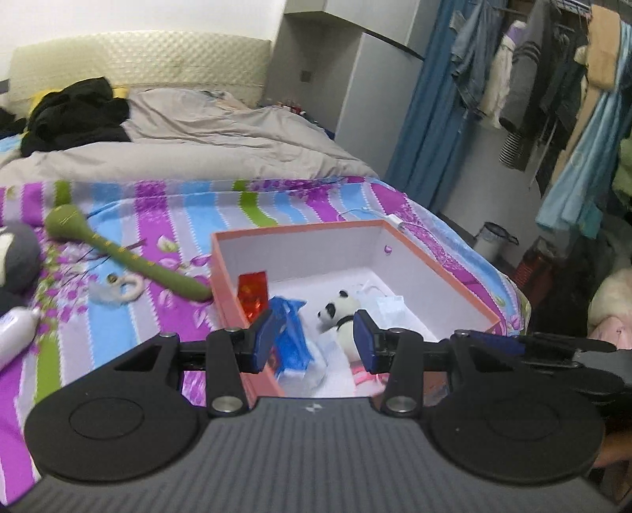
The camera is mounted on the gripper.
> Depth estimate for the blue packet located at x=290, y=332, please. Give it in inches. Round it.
14 inches
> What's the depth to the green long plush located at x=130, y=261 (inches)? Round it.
18 inches
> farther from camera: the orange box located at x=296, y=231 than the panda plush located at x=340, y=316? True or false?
True
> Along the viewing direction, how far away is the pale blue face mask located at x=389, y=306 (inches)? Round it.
20 inches
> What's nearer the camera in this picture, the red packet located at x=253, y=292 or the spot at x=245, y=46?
The red packet located at x=253, y=292
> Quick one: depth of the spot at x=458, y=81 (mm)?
1214 millimeters
